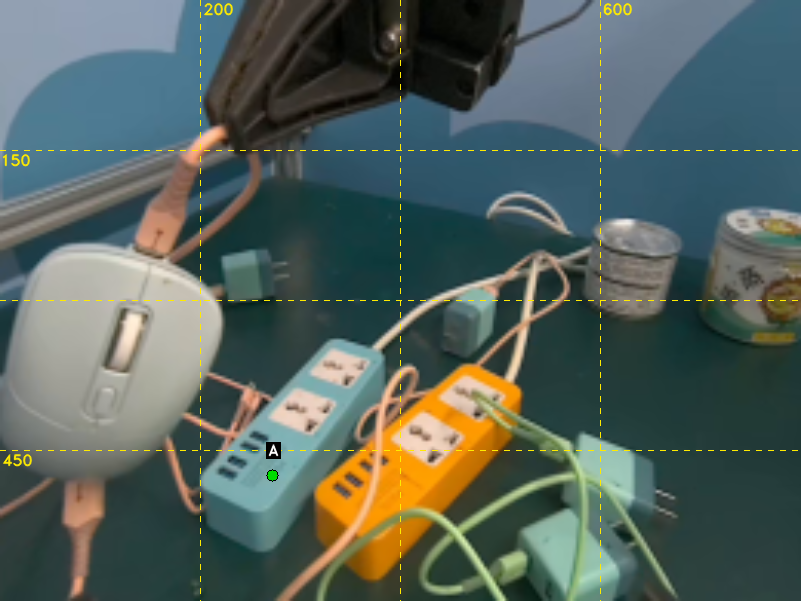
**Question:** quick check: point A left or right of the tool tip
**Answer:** Left

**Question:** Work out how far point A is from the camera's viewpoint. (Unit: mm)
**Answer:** 305 millimetres

